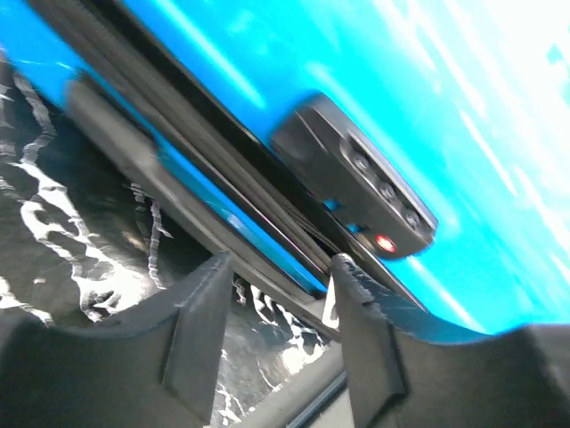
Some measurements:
<question>distance camera the spot at (333, 192)</question>
<answer>14.2cm.</answer>
<question>How far is the spot at (68, 46) from me, looking through this camera?</question>
<answer>14.2cm.</answer>
<question>Need depth of the spot at (48, 282) from the camera.</question>
<answer>20.6cm.</answer>
<question>Can you tell how far the spot at (134, 209) is from the camera?</question>
<answer>24.4cm.</answer>
<question>What is the distance between the camera and the spot at (193, 290)?</question>
<answer>9.9cm.</answer>
<question>How much distance lies between the spot at (134, 209) and the spot at (68, 46), point to point?</question>
<answer>12.2cm.</answer>
